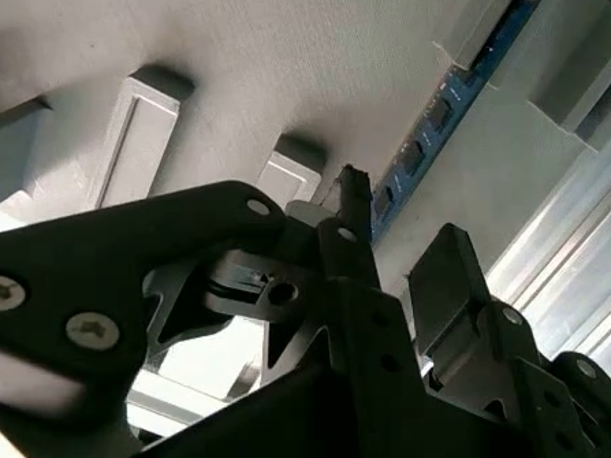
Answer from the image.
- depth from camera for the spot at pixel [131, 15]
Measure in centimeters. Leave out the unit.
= 16.9
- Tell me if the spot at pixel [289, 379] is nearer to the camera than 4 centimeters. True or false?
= False
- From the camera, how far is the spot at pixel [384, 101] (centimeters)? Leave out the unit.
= 17.2
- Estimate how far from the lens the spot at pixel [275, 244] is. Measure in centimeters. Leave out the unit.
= 11.2
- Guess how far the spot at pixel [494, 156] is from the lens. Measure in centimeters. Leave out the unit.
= 17.8
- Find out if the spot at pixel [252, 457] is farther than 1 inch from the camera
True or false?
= True
